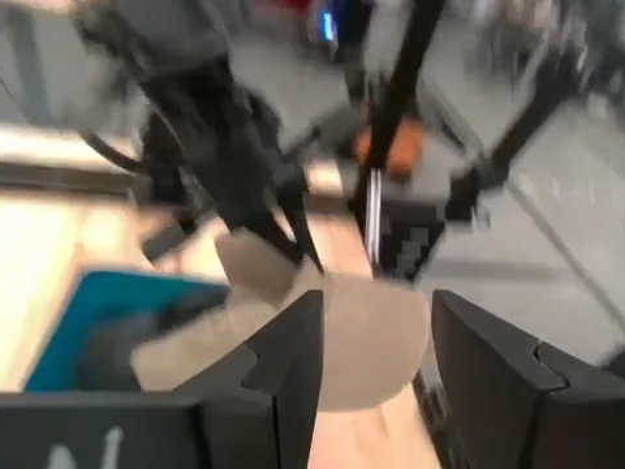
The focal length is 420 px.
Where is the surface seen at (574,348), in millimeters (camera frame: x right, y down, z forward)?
(1247, 541, 1900)

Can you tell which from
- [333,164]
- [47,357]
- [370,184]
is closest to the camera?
[47,357]

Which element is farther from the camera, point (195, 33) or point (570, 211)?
point (570, 211)

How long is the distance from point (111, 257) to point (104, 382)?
0.234 metres

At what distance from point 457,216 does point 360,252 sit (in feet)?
0.900

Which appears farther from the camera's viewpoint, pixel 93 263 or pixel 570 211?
pixel 570 211

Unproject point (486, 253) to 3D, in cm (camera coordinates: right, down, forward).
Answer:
(97.7, 10.6, 229.9)

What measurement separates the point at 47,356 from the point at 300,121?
2379 mm

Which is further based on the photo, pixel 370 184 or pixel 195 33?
pixel 370 184

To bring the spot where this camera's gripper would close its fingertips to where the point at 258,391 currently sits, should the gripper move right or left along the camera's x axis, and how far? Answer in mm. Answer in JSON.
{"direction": "left", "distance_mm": 25}

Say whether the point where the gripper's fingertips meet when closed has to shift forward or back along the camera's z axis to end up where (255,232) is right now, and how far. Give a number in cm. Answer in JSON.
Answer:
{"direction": "forward", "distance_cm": 20.3}

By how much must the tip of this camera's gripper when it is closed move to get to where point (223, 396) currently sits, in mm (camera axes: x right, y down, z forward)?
(-30, 2, -51)

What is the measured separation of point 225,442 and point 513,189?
3.303 metres

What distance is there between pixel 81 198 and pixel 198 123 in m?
0.544

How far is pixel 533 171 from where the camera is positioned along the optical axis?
3.282m

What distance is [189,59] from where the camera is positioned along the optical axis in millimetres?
245

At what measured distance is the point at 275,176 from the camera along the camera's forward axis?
29.9 cm

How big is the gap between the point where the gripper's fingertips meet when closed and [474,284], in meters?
2.131

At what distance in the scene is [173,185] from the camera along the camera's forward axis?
2.473 feet

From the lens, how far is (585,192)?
3.253m

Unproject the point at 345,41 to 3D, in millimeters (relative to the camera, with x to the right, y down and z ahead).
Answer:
(264, -1508, 3282)

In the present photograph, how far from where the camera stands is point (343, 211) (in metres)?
0.870

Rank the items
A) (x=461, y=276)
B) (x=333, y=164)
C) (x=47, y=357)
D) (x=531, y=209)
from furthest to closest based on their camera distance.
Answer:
1. (x=531, y=209)
2. (x=461, y=276)
3. (x=333, y=164)
4. (x=47, y=357)

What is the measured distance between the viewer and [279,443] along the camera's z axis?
0.201ft

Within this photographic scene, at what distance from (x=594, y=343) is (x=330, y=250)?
1.862 metres

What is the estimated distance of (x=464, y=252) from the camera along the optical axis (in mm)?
2258

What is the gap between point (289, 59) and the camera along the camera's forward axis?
3.386 metres
